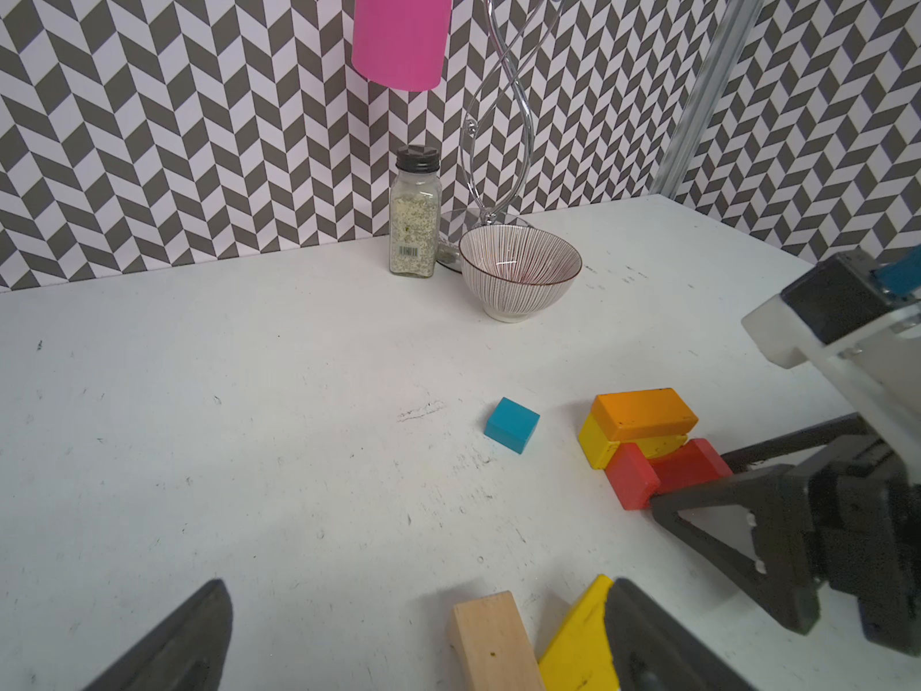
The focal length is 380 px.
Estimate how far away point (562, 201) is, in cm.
64.3
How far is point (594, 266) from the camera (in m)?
0.485
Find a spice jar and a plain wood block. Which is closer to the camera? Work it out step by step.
Spice jar: at (414, 221), depth ≈ 39.4 cm
Plain wood block: at (491, 641), depth ≈ 16.9 cm
Depths: 16.9 < 39.4
Closer to the camera: plain wood block
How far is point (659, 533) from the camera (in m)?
0.239
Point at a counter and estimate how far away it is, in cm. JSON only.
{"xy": [114, 449], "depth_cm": 25.9}
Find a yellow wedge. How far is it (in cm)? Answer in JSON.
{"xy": [577, 646], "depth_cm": 18.2}
